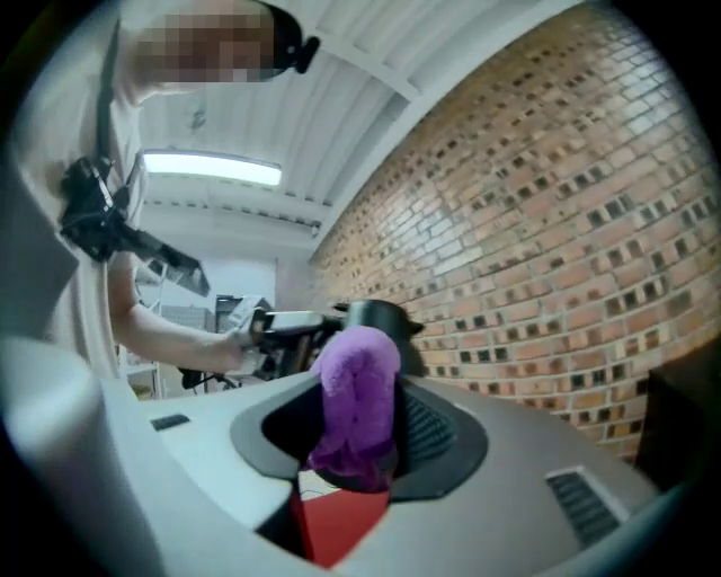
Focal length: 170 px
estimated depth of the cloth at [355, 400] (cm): 8.8
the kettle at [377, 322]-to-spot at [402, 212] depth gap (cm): 70.9
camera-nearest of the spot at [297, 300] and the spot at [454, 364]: spot at [454, 364]
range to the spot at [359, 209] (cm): 132.6
